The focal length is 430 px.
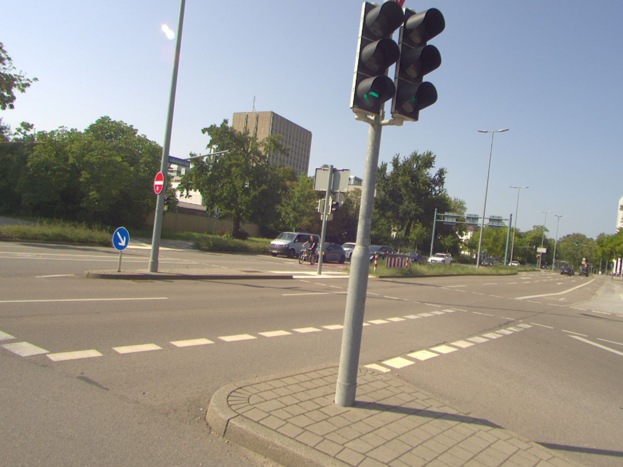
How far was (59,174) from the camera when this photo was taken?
28.3m

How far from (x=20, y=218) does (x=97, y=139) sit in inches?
401

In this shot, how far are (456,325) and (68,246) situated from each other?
775 inches

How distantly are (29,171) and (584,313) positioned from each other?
104 feet

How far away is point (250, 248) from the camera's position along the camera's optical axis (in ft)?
107

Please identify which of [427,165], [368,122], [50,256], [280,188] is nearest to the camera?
[368,122]

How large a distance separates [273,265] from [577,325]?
14.7 m

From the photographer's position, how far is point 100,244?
79.3 feet

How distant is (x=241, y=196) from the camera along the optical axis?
4067 centimetres

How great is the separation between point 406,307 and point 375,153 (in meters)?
8.00

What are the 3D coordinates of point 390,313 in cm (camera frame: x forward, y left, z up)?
(967, -181, -174)

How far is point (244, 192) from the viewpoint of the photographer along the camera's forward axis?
4225 centimetres

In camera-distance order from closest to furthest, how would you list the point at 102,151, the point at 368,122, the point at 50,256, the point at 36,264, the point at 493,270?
the point at 368,122 → the point at 36,264 → the point at 50,256 → the point at 102,151 → the point at 493,270

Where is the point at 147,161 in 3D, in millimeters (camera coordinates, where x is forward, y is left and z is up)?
(29720, 11074, 4712)

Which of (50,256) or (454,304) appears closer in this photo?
(454,304)

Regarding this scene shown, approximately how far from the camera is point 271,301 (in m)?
9.64

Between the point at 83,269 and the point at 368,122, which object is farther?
the point at 83,269

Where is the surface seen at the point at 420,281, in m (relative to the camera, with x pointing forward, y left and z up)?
(20.32, -5.19, -2.20)

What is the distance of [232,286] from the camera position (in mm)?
11683

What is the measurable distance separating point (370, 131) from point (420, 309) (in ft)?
26.4

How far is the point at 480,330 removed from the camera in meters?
8.58

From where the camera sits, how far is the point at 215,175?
43365 mm

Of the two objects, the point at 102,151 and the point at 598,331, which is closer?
the point at 598,331
